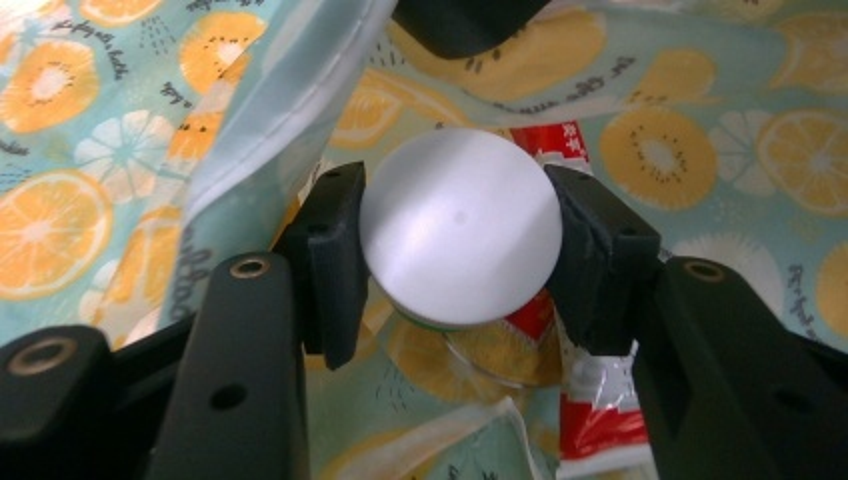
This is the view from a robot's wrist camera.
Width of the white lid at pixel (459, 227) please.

39 mm

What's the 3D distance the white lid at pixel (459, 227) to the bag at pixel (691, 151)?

152 mm

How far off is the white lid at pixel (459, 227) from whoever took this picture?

79 mm

